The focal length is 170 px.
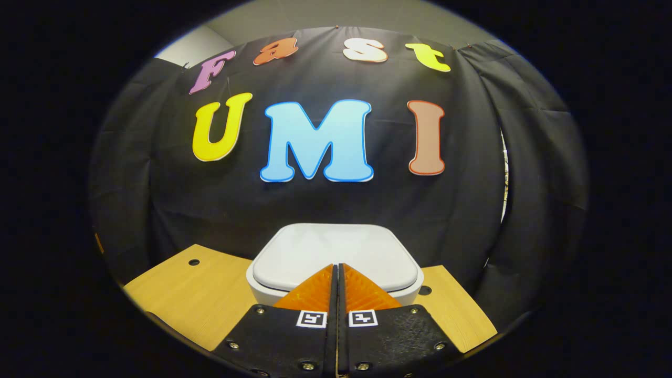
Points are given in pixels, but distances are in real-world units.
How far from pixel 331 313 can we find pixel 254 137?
1.905 feet

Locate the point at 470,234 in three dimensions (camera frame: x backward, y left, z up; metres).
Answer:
(-0.523, -0.562, -0.198)

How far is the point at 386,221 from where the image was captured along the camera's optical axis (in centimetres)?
54.6

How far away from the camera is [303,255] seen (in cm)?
18.1

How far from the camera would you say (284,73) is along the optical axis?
1.467 ft

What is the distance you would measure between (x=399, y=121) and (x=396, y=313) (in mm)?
552

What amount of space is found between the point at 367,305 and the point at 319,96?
1.936 ft

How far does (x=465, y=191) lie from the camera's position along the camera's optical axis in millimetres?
508

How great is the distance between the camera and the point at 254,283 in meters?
0.13

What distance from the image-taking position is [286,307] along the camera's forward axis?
2.93 inches

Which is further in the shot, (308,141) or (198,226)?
(198,226)

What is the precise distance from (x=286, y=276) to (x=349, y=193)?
39.9 cm

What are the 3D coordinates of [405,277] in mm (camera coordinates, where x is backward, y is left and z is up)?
(-135, -66, -93)

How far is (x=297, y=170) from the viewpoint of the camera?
0.50m

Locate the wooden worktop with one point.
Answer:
(194, 293)

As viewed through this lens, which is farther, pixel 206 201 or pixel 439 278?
pixel 206 201

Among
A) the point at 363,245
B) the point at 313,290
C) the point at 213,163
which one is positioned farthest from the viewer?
the point at 213,163

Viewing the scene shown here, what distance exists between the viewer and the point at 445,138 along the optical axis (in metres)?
0.48

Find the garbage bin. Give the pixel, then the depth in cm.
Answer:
(336,252), 19.2 cm
